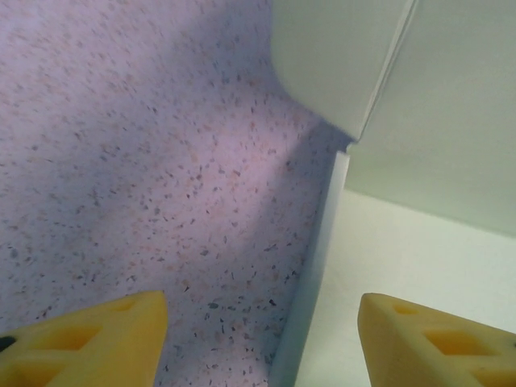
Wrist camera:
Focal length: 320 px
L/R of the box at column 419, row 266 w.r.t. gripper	right
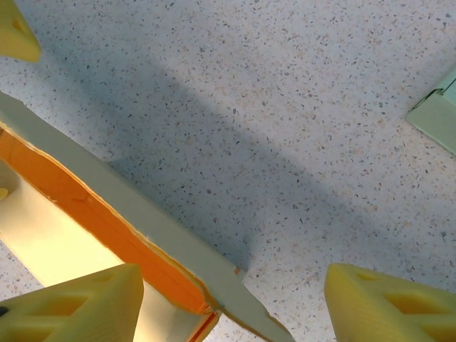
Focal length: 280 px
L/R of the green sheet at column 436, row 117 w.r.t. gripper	right
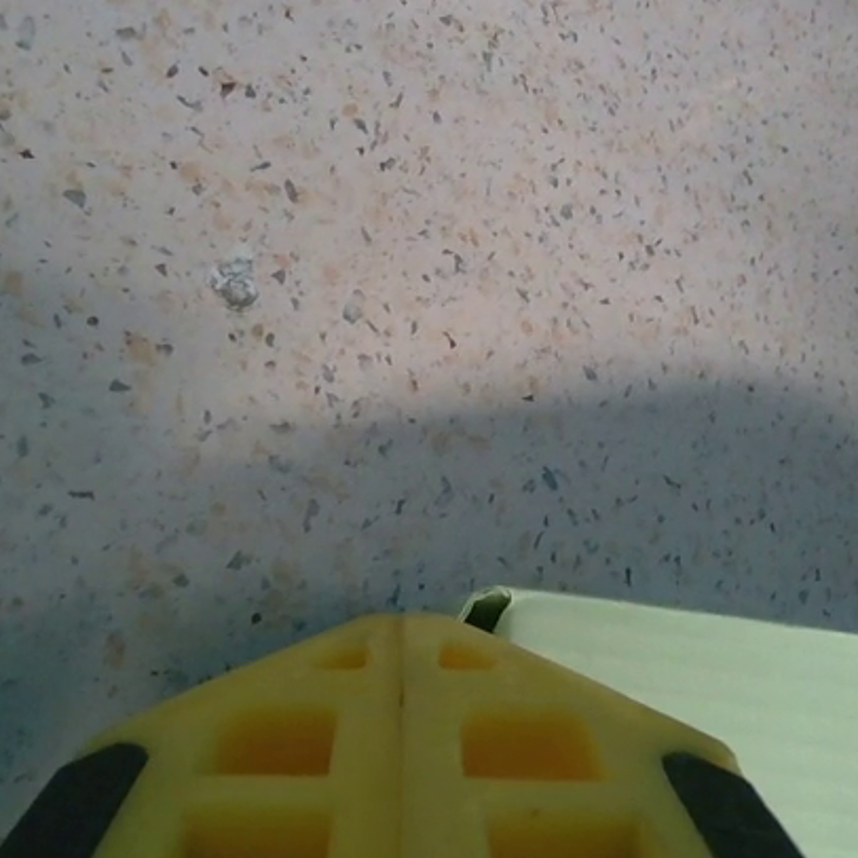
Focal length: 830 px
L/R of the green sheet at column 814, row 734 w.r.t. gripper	right
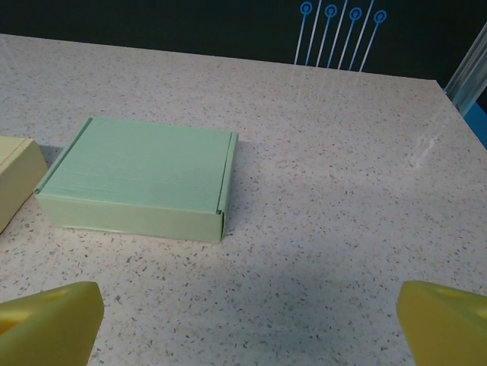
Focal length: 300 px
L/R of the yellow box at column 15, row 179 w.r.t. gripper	left
